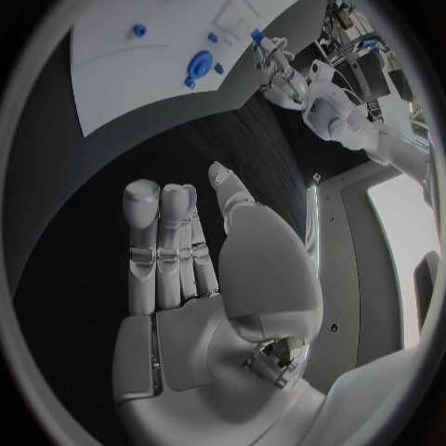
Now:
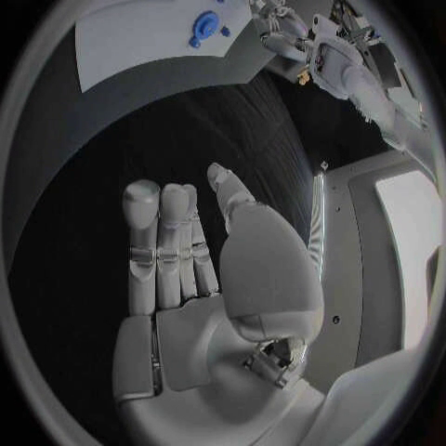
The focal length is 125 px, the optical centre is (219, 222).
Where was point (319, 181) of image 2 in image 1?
[312, 193]
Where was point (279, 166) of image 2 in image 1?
[272, 183]
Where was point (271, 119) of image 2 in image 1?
[264, 137]
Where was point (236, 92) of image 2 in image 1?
[230, 116]
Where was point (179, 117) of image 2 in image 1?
[176, 142]
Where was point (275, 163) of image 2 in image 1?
[268, 180]
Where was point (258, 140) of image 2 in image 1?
[252, 160]
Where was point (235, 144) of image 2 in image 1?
[230, 166]
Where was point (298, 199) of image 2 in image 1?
[292, 213]
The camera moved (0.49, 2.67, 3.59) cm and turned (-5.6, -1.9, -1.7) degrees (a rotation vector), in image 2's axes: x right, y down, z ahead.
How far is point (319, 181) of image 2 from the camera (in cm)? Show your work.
Match in image 1: (312, 193)
Lens distortion: too large to triangulate
Depth by eye ~ 210.0 cm
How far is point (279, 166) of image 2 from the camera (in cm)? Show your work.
Match in image 1: (272, 183)
Lens distortion: too large to triangulate
Depth by eye ~ 123.2 cm
